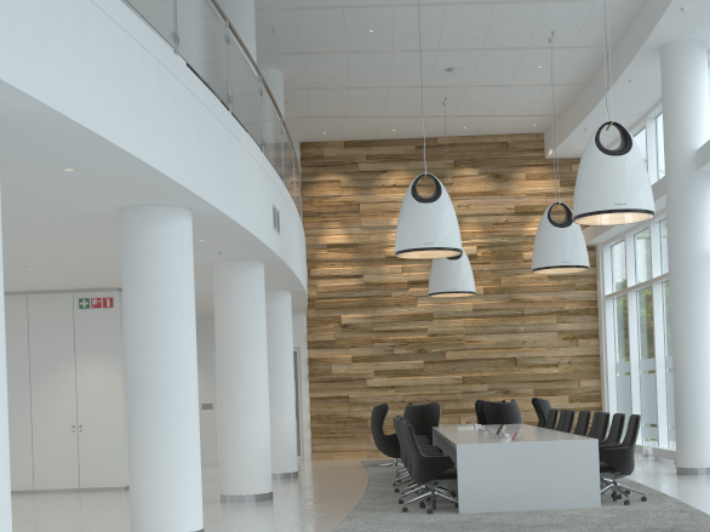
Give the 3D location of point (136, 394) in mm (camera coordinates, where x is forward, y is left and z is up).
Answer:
(9875, 1988, -1175)

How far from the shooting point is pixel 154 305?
9.91 meters

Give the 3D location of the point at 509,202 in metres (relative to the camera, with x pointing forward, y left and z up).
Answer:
(22.73, -3.26, 1.32)

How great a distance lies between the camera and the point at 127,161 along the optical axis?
830cm

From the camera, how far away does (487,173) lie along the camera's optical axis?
75.0 ft

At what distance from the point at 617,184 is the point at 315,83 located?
8.82 m

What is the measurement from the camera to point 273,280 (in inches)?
649

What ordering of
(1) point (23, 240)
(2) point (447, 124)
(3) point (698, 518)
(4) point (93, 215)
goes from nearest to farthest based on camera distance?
(3) point (698, 518), (4) point (93, 215), (1) point (23, 240), (2) point (447, 124)

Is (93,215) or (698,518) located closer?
(698,518)

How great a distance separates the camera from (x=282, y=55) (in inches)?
688

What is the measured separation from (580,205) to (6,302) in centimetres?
957

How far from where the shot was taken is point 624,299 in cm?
2127

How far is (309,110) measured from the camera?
2075 centimetres

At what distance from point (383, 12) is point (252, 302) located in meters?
4.75

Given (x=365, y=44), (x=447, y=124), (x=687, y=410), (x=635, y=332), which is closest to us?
(x=687, y=410)

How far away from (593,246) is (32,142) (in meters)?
16.5

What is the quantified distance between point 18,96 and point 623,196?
658cm

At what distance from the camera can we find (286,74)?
60.6 feet

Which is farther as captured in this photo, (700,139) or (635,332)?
(635,332)

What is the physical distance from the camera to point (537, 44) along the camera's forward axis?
17172 millimetres

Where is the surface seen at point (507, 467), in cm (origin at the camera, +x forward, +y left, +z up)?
(1106, -159, -210)

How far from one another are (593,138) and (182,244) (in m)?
4.50
